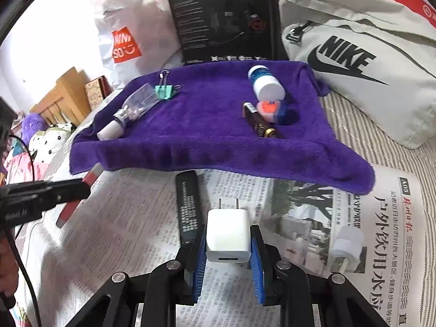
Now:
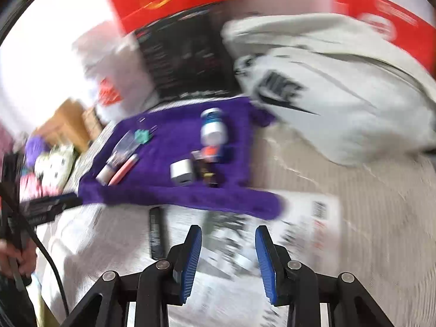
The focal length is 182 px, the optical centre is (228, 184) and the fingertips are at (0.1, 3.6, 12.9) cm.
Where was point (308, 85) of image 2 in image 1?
[379, 55]
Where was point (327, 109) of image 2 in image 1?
[399, 81]
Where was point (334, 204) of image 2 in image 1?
[415, 182]
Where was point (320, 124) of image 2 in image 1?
[389, 96]
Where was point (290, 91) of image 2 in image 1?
[357, 59]
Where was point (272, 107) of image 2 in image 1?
[330, 76]
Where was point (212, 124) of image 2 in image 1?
[267, 77]
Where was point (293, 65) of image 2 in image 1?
[360, 35]
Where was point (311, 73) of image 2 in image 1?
[382, 44]
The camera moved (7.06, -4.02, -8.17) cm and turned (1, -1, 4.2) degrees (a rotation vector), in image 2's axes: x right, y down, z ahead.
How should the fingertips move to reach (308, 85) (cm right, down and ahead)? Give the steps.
Same point in image 1: (379, 55)
Lens distortion: too large to triangulate
Estimated depth ≈ 20.4 cm
Right of the camera ≈ 10.9 cm
Down from the camera ≈ -13.5 cm
Offset = (right, down, depth) - fingertips = (10.9, -13.5, 20.4) - (0.1, 3.6, 12.9) = (10.8, -17.1, 7.5) cm
Would closing now pinch that exact spot? no
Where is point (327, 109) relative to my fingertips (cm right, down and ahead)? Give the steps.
Same point in image 1: (399, 81)
Lens distortion: too large to triangulate
Estimated depth ≈ 19.5 cm
Right of the camera ≈ 12.7 cm
Down from the camera ≈ -9.6 cm
Offset = (right, down, depth) - fingertips = (12.7, -9.6, 19.5) - (0.1, 3.6, 12.9) = (12.6, -13.2, 6.6) cm
Would closing now pinch that exact spot? no
